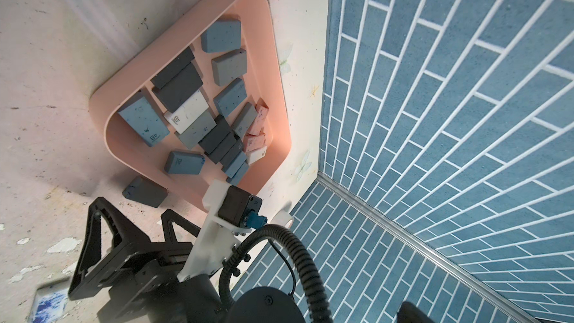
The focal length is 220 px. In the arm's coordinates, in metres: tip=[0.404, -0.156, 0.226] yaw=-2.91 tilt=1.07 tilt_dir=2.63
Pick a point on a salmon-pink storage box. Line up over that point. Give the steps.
Salmon-pink storage box: at (98, 101)
Spot straight below the gripper: (53, 93)
Gap right in the image ~ 0.015 m
Gap up in the image ~ -0.010 m
Image right, in the arm's axes = (cos(yaw), sin(yaw)) = (cos(-2.91), sin(-2.91)) = (-0.973, -0.230)
Image up, in the arm's axes = (-sin(yaw), cos(yaw)) = (0.230, -0.973)
Move = gap right * image right + gap up * image up = 0.015 * (-0.973, -0.230) + (-0.010) * (0.230, -0.973) = (-0.017, 0.006) m
New position = tip + move = (0.404, -0.156) + (-0.017, 0.006) = (0.387, -0.150) m
Length of the move = sqrt((-0.017)**2 + 0.006**2) = 0.018 m
Lined up already (within 0.02 m)? 0.018 < 0.02, so yes
